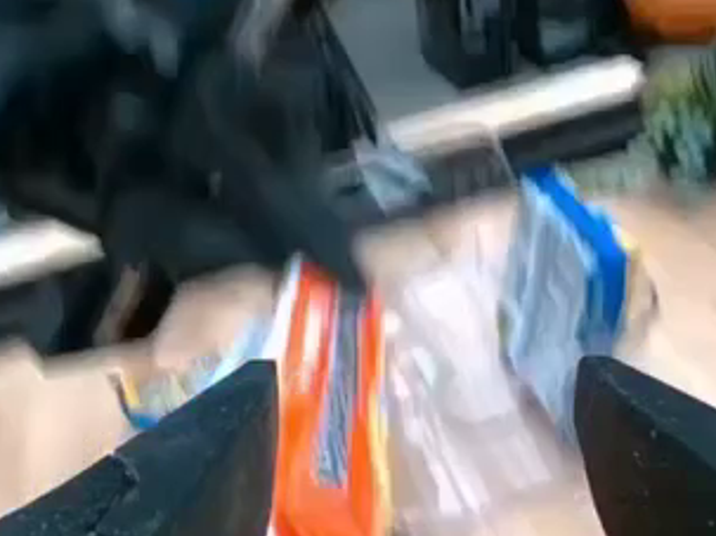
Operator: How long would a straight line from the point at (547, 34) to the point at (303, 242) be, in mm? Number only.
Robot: 3026
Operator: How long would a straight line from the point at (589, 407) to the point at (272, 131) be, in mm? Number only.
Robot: 160
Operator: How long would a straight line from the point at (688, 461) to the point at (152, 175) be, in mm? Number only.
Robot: 195
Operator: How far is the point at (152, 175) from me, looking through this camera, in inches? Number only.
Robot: 9.4
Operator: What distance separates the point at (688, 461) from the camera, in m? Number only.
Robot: 0.077
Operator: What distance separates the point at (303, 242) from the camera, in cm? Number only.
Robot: 22.3
